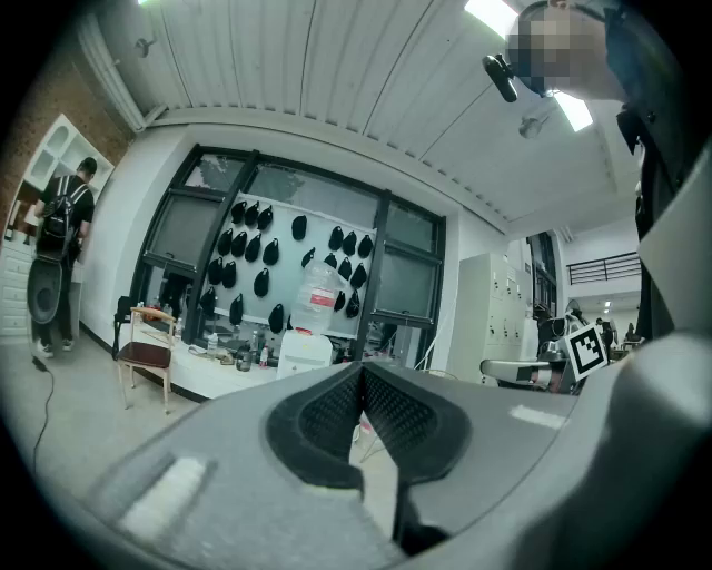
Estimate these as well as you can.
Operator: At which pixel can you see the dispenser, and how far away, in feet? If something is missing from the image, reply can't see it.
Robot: (302, 353), 3.0 feet
